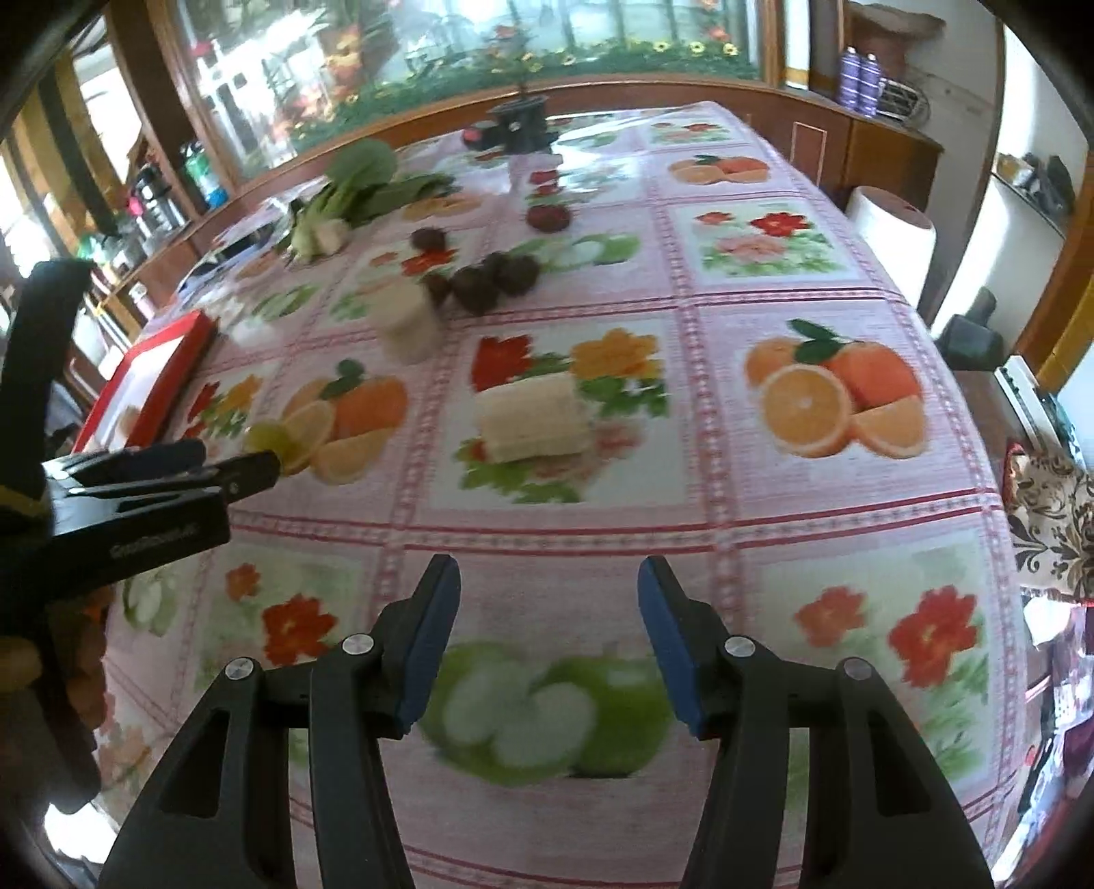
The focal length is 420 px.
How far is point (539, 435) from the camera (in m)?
0.151
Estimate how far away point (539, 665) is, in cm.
12.4
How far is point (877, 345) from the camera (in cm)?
14.8
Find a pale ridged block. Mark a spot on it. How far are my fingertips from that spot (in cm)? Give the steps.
Where the fingertips would meet: at (547, 572), depth ≈ 12.9 cm
Pale ridged block: at (532, 418), depth ≈ 14.9 cm
Forward = object depth - fingertip depth = 14.9 - 12.9 = 2.0 cm
Right of the fingertips ≈ -0.5 cm
Down from the fingertips ≈ -5.0 cm
Total distance = sqrt(forward^2 + right^2 + down^2) = sqrt(2.0^2 + (-0.5)^2 + (-5.0)^2) = 5.4 cm
